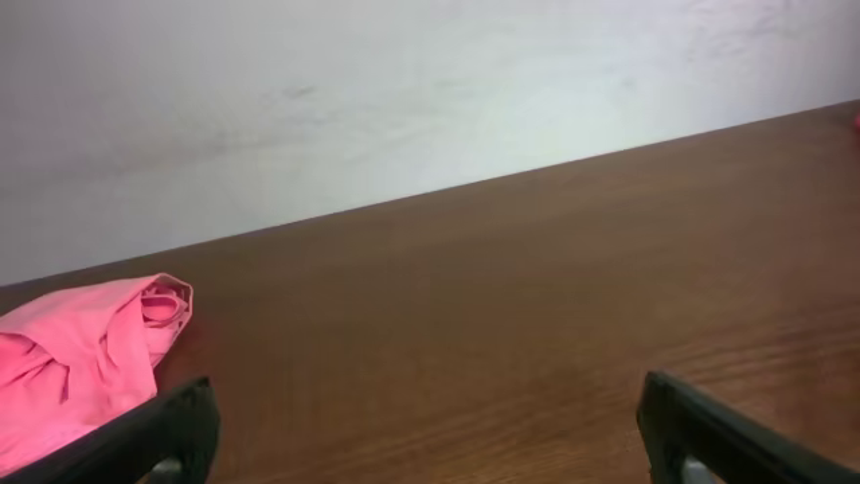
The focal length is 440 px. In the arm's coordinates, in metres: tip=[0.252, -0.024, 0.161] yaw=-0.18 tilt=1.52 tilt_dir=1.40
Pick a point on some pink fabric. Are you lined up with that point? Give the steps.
Pink fabric: at (88, 336)
Where the gripper would land if it went straight down: below the picture
Offset right in the picture ≈ -0.297 m
Offset up in the picture ≈ 0.198 m
Picture right, in the arm's axes = (cos(yaw), sin(yaw)) = (cos(-0.18), sin(-0.18)) = (0.984, -0.179)
Picture up, in the arm's axes = (-sin(yaw), cos(yaw)) = (0.179, 0.984)
Move = offset right × picture right + offset up × picture up = -0.297 × (0.984, -0.179) + 0.198 × (0.179, 0.984) = (-0.257, 0.248) m
New position = tip + move = (0.252, -0.024) + (-0.257, 0.248) = (-0.005, 0.224) m
Length of the move = √((-0.257)² + 0.248²) = 0.357 m
Lined up (within 0.02 m)? 0.357 ≥ 0.02, so no
